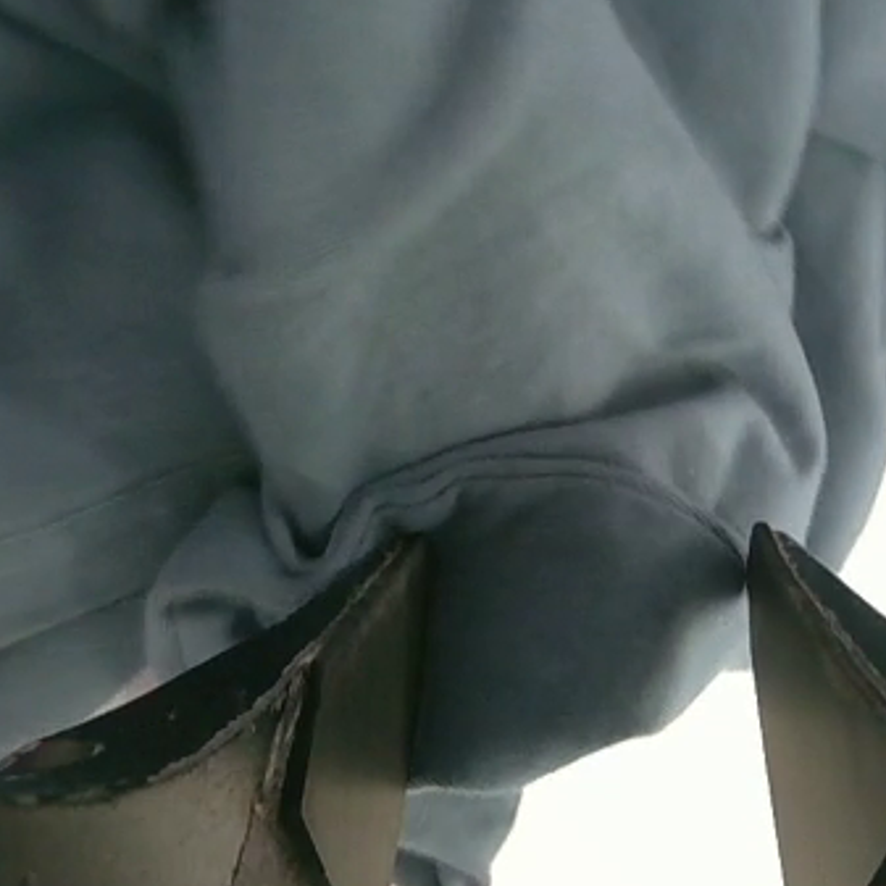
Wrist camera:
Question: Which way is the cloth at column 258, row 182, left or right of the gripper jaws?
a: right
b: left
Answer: b: left

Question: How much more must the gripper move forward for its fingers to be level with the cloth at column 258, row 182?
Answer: 0.008 m

